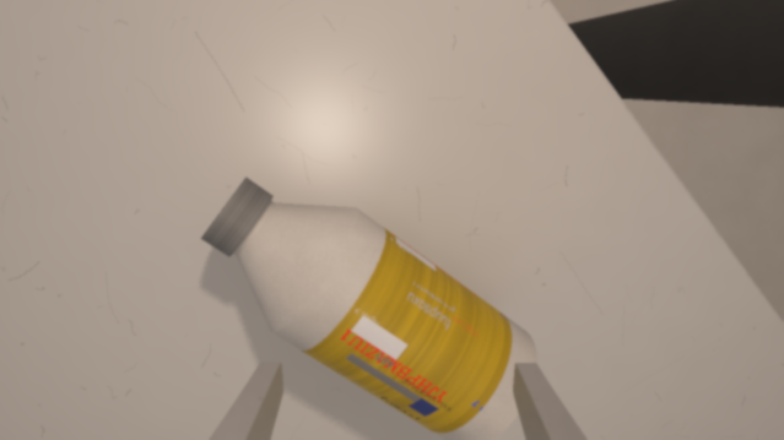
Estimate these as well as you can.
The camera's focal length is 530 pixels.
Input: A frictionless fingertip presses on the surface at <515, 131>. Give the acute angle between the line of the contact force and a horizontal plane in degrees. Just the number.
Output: 90
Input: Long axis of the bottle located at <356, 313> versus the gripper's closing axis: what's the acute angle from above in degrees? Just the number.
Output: 38
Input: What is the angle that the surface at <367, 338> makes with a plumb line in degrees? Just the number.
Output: 85
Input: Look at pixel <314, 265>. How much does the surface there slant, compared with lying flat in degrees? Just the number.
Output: 36
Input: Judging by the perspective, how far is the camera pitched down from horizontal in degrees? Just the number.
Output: 73
